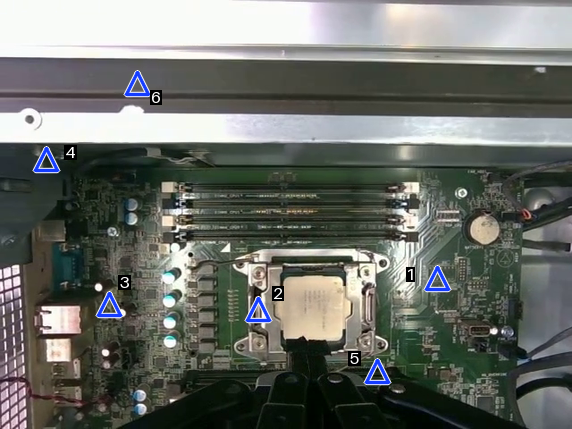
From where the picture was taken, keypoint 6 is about 3.2 in away.
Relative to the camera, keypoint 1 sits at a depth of 9.5 in.
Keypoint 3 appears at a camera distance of 9.2 in.
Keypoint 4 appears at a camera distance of 6.7 in.
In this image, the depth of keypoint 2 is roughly 9.1 in.
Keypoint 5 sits 9.4 in from the camera.
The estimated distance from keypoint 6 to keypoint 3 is 7.7 in.
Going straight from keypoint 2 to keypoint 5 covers 3.6 in.
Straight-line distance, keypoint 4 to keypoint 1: 9.5 in.
